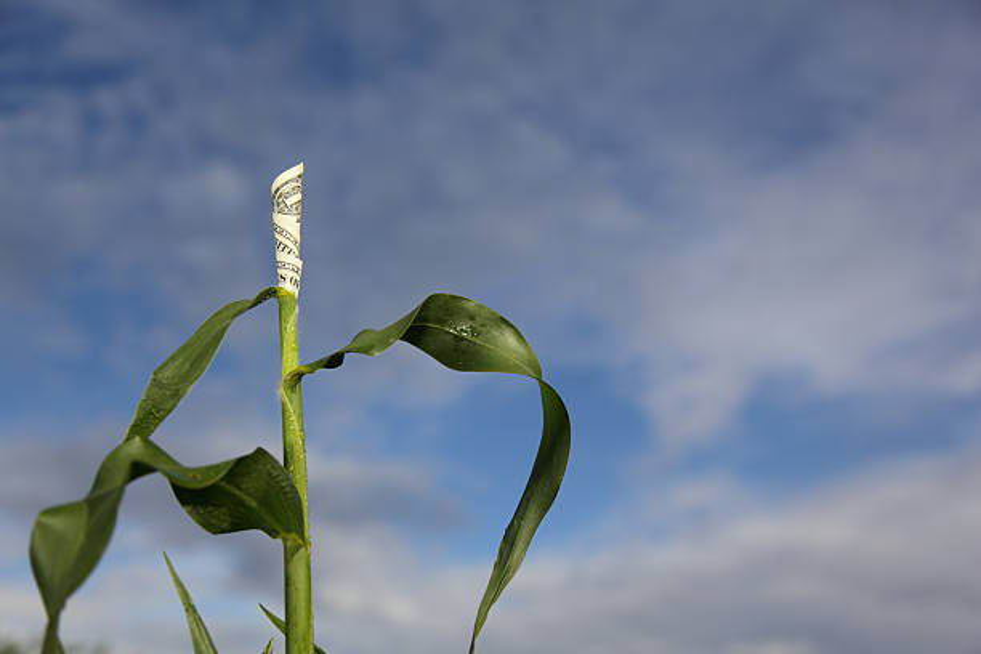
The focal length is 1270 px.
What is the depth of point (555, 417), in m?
0.77
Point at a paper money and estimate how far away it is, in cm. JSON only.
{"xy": [287, 226], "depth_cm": 81.5}
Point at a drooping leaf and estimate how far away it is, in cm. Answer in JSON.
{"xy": [186, 366], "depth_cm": 73.7}
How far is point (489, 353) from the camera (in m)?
0.76
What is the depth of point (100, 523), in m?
0.59
